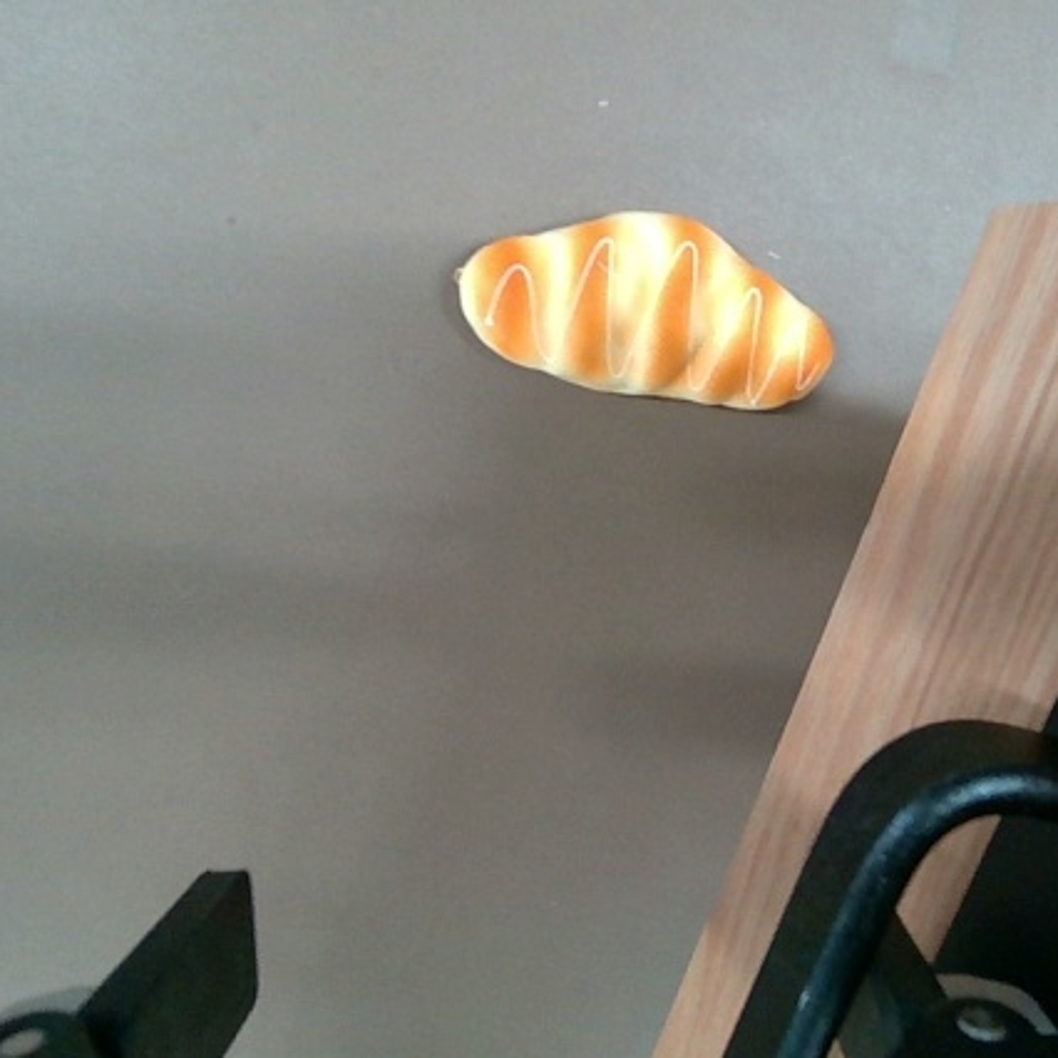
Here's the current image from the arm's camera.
**Question:** width of the toy croissant? A rough figure will do. Spell it out.
**Answer:** sixty-one millimetres

**Question:** Please estimate the real-world length of the toy croissant, taking its longest visible dimension. A rough figure will do. Spell it out.
**Answer:** one hundred thirty-two millimetres

**Question:** I'd like the distance from the camera to the toy croissant. A rough figure will do. Spell it out.
**Answer:** three hundred twenty millimetres

